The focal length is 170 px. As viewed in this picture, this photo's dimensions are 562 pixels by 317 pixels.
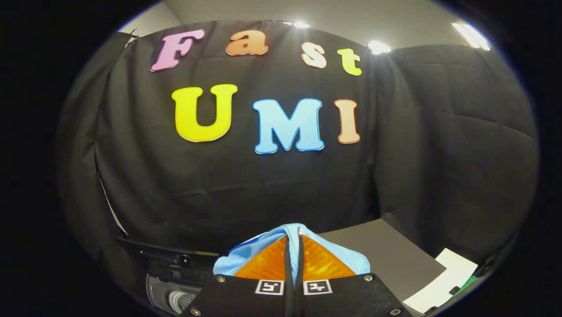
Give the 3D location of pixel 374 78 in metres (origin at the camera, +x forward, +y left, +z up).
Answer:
(0.920, -0.642, 0.676)

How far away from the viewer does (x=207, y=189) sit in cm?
74.2

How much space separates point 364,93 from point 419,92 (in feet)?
1.215

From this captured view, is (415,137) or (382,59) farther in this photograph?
(382,59)

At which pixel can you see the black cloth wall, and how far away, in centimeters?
[426, 155], 65.8 centimeters

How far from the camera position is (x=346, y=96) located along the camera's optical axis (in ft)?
2.868

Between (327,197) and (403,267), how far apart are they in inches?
28.77

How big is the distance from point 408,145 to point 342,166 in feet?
1.425

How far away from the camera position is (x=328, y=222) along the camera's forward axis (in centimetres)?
96.6

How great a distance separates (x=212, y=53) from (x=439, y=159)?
53.67 inches

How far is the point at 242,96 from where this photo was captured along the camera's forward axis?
738 mm

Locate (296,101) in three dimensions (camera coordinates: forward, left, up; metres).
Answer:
(0.800, -0.071, 0.333)

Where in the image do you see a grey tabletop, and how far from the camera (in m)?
(395, 251), 0.258 m

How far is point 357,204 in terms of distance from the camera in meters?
1.013

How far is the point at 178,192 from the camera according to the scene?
680mm

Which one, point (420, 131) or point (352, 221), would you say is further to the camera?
point (352, 221)

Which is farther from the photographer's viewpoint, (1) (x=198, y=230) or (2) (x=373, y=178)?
(2) (x=373, y=178)

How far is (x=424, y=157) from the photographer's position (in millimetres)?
668

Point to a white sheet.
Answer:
(444, 282)

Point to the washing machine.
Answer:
(172,294)

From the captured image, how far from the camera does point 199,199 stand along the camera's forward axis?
2.383ft
